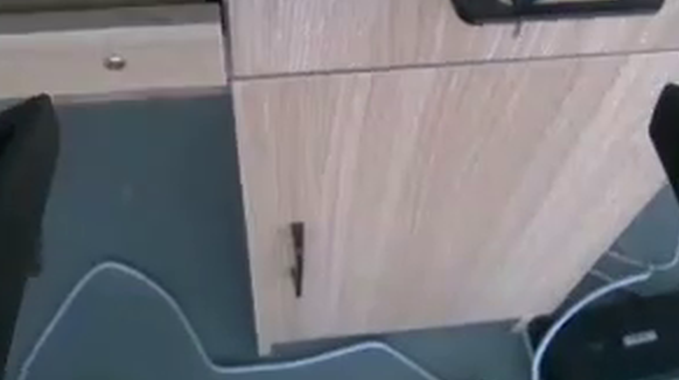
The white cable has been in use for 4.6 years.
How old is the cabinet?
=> I can't tell the cabinet's age from the photo.
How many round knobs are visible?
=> There is one round knob.
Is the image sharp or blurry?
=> Somewhat blurry
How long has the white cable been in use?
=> 4.6 years
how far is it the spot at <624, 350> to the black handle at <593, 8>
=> about 72.9 centimeters
